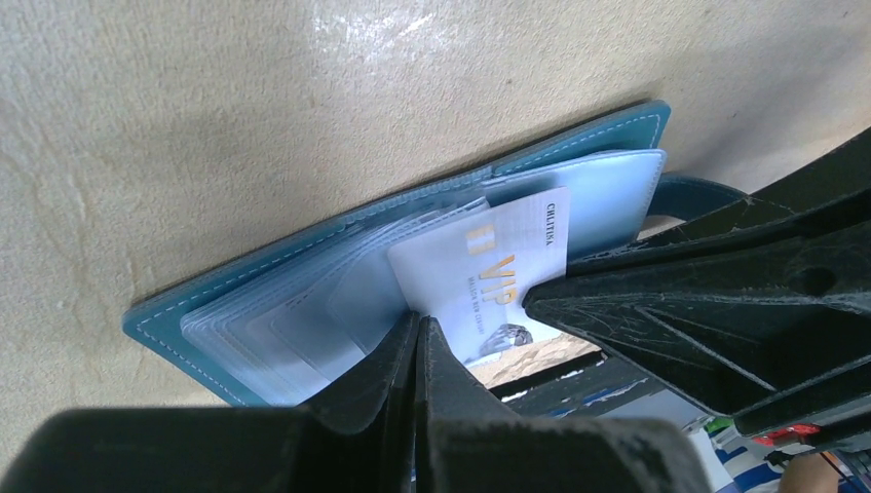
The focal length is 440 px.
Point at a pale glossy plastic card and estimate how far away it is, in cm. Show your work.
Position in the image: (483, 267)
Edges: (415, 310), (566, 256)
Size in pixels = sqrt((566 - 415)^2 + (310 - 256)^2) = 160 px
Real size ≈ 5.4 cm
Depth = focal length * real size / size in pixels = 440 * 5.4 / 160 = 14.8 cm
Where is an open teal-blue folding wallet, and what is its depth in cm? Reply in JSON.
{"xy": [616, 127], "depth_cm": 12.7}
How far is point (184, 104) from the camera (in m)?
0.081
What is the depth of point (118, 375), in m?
0.123
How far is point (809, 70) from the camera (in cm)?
16.0
